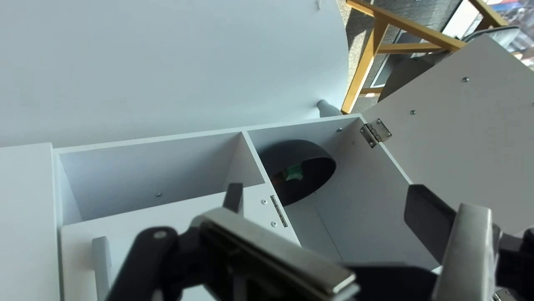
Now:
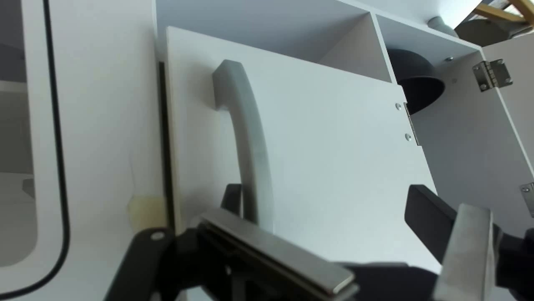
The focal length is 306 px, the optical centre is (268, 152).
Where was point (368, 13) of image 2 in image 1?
[240, 133]
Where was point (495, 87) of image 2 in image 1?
[379, 142]
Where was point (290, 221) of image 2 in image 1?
out of view
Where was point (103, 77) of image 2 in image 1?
[19, 271]
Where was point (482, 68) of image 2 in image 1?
[366, 129]
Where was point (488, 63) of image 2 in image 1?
[369, 125]
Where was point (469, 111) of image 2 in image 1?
[371, 165]
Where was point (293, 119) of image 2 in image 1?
hidden
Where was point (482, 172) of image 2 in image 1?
[398, 213]
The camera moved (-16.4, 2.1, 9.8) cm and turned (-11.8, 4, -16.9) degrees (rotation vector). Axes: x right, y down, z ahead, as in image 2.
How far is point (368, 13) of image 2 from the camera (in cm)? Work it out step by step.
In image 1: (240, 133)
Lens distortion: small
Corrected for the turn = (240, 133) rotated by (11.8, -4, 16.9) degrees = (234, 57)
Shift in x = 234 - 368 = -134 px
Pixels from centre = 234 - 268 = -34 px
Depth = (focal length * move right - pixels from centre * move ahead) / shift = (306 * (-16.4) - (-34) * 9.8) / (-134) = (-5018.4 - (-333.2)) / (-134) = -4685.2 / (-134) = 35.0 cm
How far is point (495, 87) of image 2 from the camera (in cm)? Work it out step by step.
In image 1: (379, 142)
Lens distortion: small
Corrected for the turn = (379, 142) rotated by (11.8, -4, 16.9) degrees = (365, 109)
Shift in x = 365 - 495 = -130 px
Pixels from centre = 365 - 268 = 97 px
Depth = (focal length * move right - pixels from centre * move ahead) / shift = (306 * (-16.4) - 97 * 9.8) / (-130) = (-5018.4 - 950.6) / (-130) = -5969 / (-130) = 45.9 cm
